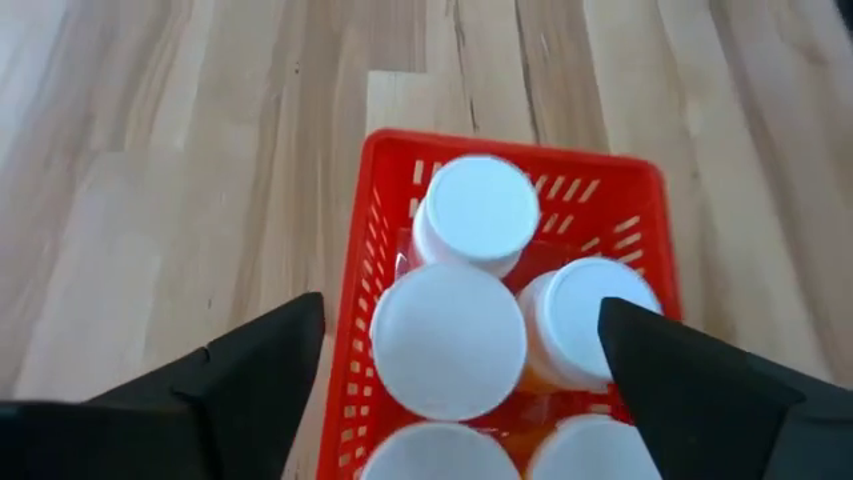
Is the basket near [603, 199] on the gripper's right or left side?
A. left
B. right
B. right
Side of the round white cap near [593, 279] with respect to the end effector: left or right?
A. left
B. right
B. right
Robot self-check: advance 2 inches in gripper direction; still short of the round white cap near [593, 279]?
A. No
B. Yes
A. No
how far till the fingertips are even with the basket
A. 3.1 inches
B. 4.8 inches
A. 3.1 inches
